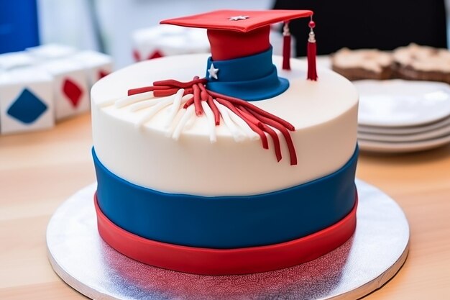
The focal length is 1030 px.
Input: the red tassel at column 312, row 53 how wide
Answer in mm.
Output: 7 mm
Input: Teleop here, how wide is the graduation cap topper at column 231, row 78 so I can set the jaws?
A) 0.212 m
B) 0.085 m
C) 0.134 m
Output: C
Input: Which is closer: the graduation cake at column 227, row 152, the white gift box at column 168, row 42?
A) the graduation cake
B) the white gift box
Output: A
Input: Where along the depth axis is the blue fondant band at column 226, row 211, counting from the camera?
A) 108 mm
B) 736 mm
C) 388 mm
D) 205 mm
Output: B
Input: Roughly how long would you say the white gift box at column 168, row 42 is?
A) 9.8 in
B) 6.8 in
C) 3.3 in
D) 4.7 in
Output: C
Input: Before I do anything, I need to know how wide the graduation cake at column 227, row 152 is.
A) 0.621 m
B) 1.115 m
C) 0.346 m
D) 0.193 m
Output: D
